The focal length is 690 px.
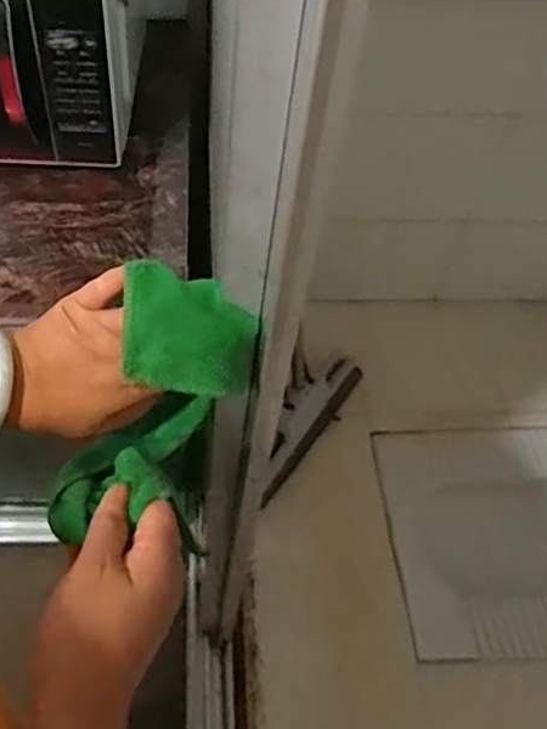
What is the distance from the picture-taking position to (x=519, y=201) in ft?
4.896

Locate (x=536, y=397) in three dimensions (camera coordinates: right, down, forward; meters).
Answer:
(0.582, 0.053, 1.666)

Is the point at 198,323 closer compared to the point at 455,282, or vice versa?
the point at 198,323

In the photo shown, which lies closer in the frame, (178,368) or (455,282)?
(178,368)

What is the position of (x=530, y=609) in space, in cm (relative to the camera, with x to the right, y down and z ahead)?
(49.4, 45.1, 155.5)

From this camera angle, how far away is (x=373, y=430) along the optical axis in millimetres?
1581

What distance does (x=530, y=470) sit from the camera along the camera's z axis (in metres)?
1.623

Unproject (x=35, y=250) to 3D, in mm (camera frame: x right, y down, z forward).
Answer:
(-273, -131, 762)

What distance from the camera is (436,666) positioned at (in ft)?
4.539

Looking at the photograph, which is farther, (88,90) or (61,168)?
(61,168)

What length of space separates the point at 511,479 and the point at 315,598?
19.70 inches

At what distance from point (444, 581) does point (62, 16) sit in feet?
4.300

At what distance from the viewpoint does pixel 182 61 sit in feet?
3.042

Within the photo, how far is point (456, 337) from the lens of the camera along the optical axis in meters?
1.683

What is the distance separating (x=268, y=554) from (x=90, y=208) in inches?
35.93

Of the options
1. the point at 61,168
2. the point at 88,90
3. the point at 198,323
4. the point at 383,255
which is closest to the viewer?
the point at 198,323

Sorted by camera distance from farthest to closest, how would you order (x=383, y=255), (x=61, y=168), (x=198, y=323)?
(x=383, y=255), (x=61, y=168), (x=198, y=323)

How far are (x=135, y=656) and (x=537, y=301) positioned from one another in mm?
1533

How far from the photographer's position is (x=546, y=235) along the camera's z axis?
1.571 m

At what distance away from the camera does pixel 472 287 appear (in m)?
1.695

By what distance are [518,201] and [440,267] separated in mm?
235

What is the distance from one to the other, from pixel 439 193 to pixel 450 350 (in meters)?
0.385

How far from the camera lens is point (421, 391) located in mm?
1618
